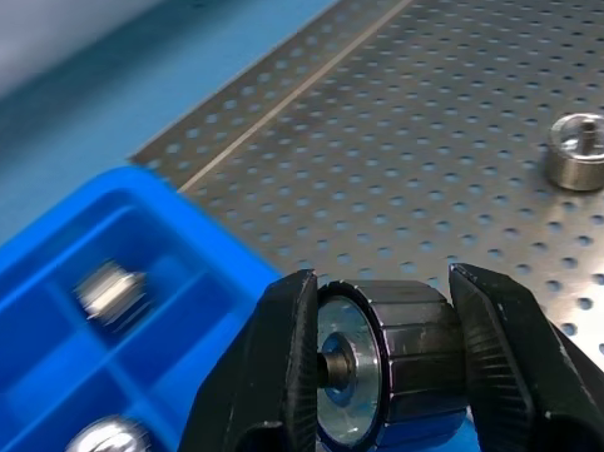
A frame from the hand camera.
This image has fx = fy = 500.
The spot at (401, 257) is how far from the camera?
264 mm, roughly.
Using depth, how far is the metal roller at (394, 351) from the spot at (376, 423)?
About 14 mm apart.
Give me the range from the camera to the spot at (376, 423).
Looks like 87 mm.
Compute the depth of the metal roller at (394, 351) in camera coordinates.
84 mm.
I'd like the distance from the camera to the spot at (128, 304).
The camera is 242 mm from the spot at (128, 304).
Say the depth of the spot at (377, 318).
88 mm from the camera.
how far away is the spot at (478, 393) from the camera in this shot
About 80 mm from the camera.
